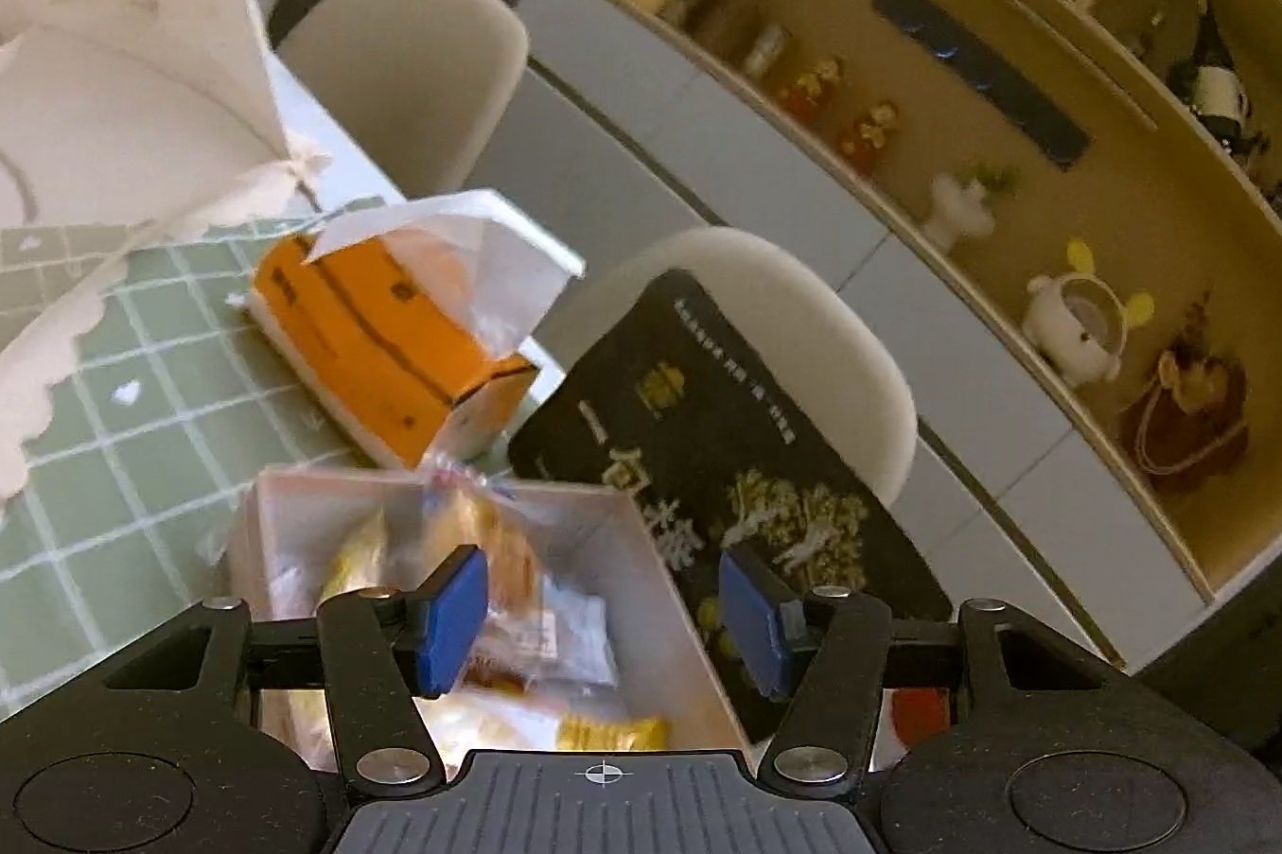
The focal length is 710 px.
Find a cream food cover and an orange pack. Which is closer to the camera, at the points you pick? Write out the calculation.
Cream food cover: at (54, 48), depth ≈ 39.9 cm
Orange pack: at (385, 359), depth ≈ 35.1 cm
Compare the depths: 35.1 < 39.9
Closer: orange pack
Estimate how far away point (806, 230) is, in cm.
108.0
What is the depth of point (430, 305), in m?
0.374
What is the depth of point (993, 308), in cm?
98.6
